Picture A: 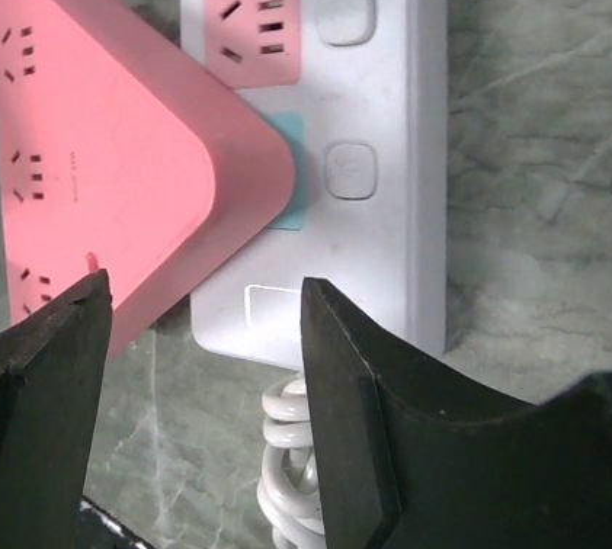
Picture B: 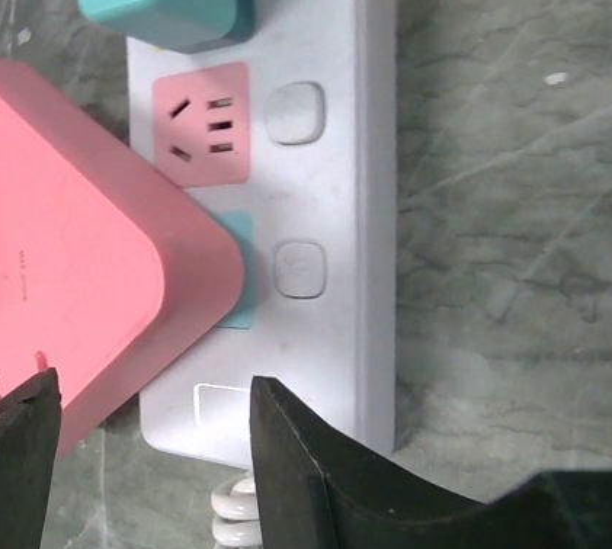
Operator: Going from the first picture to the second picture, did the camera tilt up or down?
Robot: Up.
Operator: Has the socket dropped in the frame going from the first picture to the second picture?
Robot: Yes.
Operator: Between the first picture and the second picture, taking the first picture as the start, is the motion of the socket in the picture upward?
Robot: No.
